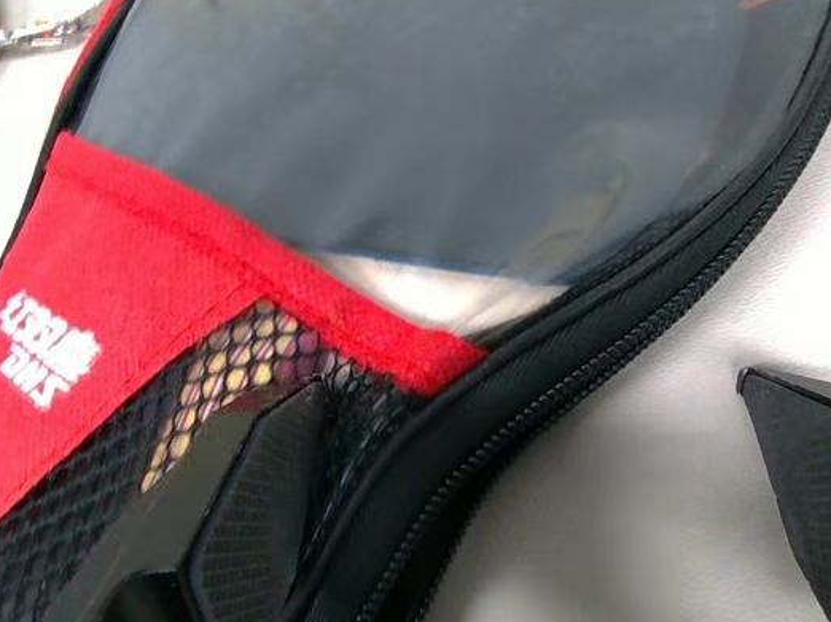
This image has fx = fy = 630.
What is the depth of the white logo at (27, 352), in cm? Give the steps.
True size ~ 1.7 cm
Opposite edges: (6, 376), (61, 316)
Size in the image = sqrt((61 - 6)**2 + (376 - 316)**2) = 81 px
Distance = focal length * true size / size in the image = 630 * 1.7 / 81 = 13.2 cm
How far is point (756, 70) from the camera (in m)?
0.100
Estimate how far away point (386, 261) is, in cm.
10.9
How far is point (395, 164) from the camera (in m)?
0.116
